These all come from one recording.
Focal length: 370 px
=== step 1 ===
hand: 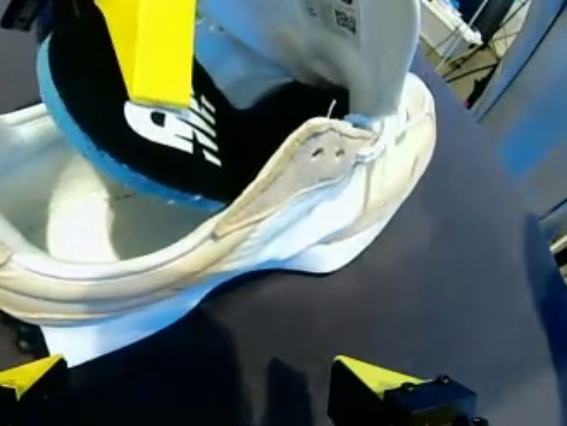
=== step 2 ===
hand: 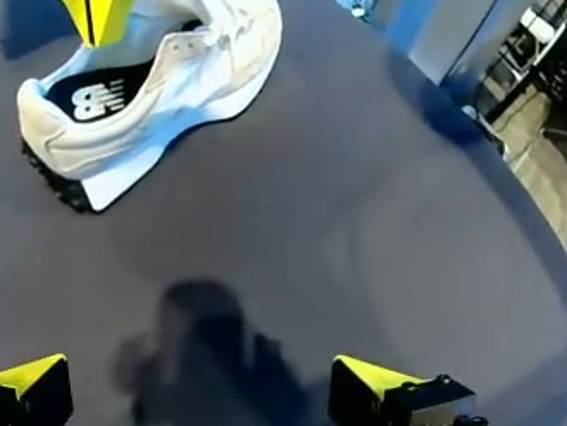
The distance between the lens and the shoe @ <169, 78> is 0.24 m.
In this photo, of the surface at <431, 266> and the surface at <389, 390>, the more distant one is the surface at <431, 266>.
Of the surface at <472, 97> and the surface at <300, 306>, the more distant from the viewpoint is the surface at <472, 97>.
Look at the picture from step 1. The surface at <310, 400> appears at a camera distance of 0.17 m.
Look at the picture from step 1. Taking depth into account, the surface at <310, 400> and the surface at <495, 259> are 0.19 m apart.
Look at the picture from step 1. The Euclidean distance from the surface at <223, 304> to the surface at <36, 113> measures 0.13 m.
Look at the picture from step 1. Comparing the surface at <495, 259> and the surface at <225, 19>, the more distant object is the surface at <495, 259>.
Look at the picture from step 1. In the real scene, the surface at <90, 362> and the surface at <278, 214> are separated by 0.12 m, point to point.
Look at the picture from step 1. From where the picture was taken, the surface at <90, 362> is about 0.15 m away.
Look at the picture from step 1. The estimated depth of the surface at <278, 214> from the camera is 0.11 m.
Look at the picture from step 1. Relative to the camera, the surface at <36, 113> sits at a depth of 0.11 m.
